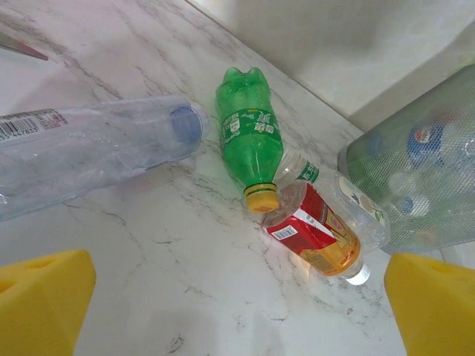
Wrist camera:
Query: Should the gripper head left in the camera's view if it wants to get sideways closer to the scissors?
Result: Yes
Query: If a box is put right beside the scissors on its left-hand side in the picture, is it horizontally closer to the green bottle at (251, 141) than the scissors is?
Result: No
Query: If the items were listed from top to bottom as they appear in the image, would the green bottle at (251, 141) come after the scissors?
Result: Yes
